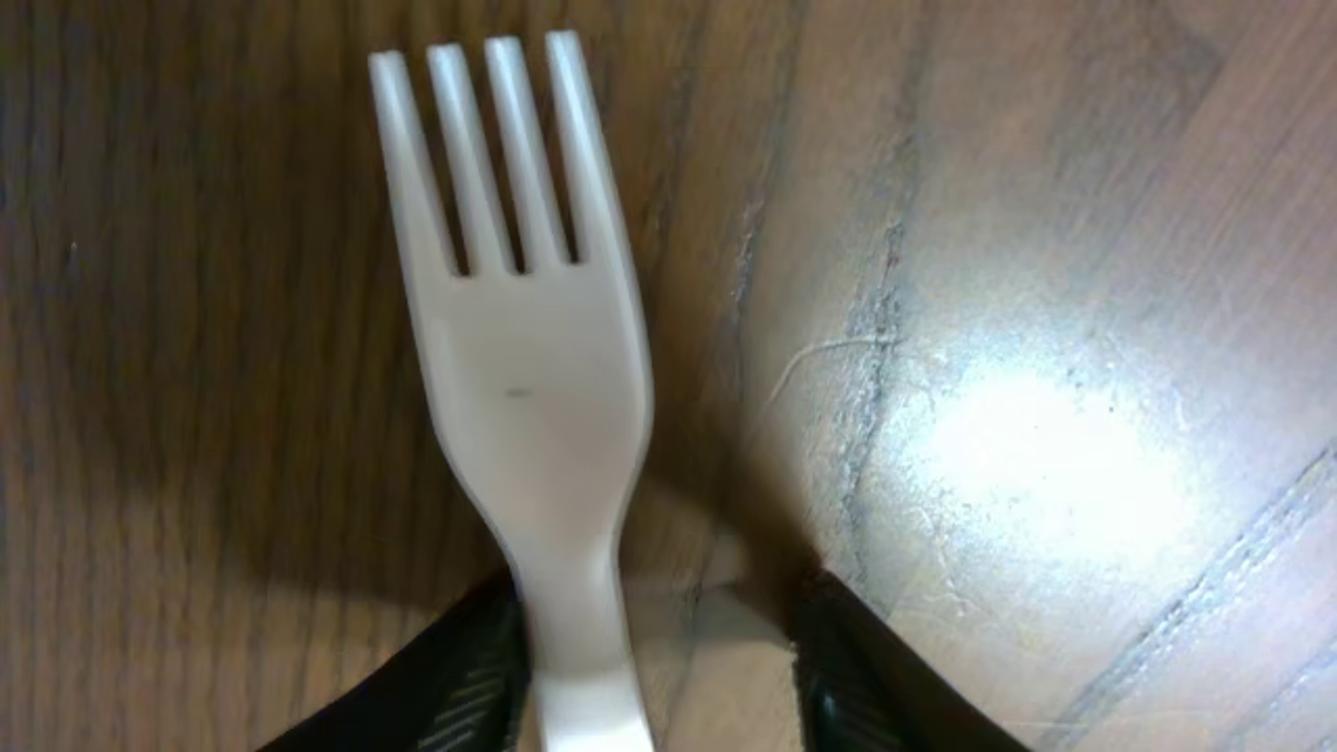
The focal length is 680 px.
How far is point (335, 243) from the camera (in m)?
0.08
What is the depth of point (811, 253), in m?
0.08
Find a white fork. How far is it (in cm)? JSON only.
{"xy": [531, 337], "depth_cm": 8.0}
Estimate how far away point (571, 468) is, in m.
0.09
